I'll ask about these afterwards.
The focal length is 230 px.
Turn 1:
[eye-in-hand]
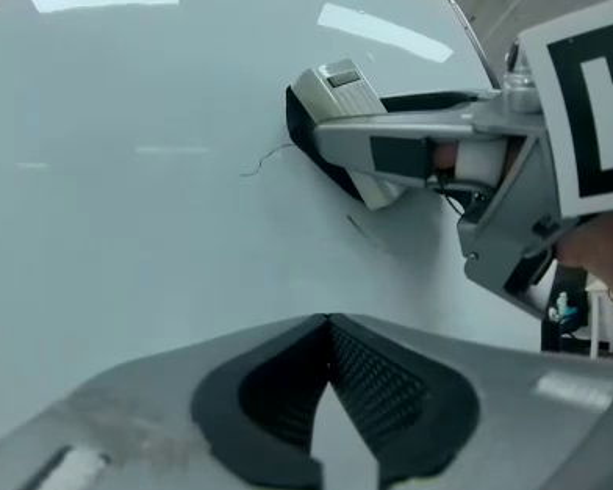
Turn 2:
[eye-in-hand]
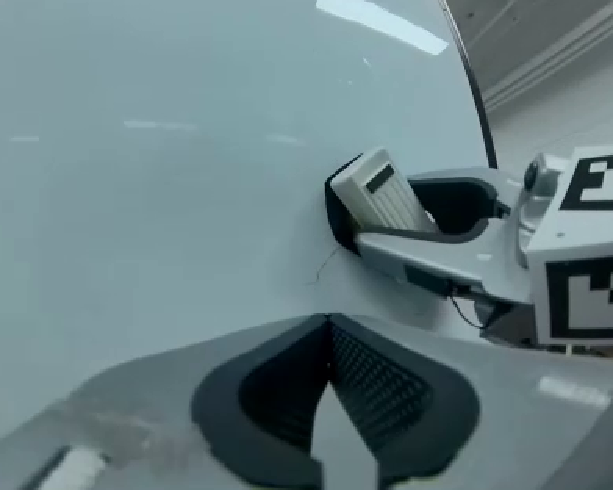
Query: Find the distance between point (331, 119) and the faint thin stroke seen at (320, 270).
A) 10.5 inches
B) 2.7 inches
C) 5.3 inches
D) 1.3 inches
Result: C
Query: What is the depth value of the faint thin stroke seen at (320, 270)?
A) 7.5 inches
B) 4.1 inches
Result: A
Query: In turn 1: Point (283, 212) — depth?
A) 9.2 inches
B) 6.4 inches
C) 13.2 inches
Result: B
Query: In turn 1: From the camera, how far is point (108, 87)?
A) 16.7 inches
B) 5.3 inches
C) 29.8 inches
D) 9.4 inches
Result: B
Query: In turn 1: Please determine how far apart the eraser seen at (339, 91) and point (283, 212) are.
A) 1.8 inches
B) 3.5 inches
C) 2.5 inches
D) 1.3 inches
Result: B
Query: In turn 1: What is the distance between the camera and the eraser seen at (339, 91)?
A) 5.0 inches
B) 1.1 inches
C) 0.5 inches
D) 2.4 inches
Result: A
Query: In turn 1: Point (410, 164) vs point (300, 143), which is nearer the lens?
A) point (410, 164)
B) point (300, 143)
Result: A
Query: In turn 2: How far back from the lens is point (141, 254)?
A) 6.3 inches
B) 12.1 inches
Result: A
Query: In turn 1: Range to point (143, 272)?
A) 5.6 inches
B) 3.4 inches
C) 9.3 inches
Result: A
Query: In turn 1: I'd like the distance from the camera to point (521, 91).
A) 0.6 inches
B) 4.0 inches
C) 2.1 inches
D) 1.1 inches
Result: C
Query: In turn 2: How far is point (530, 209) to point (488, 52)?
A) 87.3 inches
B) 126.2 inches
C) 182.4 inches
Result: A
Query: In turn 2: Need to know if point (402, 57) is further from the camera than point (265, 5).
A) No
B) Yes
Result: B
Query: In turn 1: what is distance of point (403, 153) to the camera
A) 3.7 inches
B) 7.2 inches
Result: A
